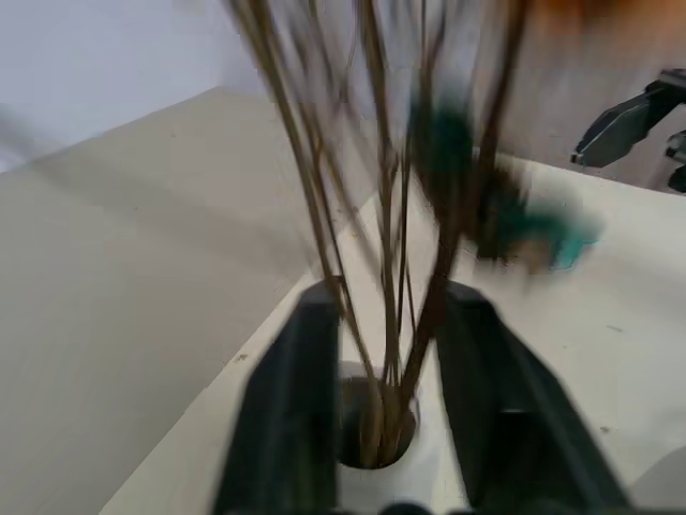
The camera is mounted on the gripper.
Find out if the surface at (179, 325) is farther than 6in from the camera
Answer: Yes
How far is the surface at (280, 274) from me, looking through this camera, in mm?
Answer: Somewhere near 395mm.
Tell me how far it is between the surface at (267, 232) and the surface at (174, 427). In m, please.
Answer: roughly 0.222m
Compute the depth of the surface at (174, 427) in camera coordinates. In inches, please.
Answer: Around 10.5in.
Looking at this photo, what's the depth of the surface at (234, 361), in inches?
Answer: Close to 12.6in.
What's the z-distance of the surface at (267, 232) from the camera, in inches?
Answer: Roughly 17.4in.
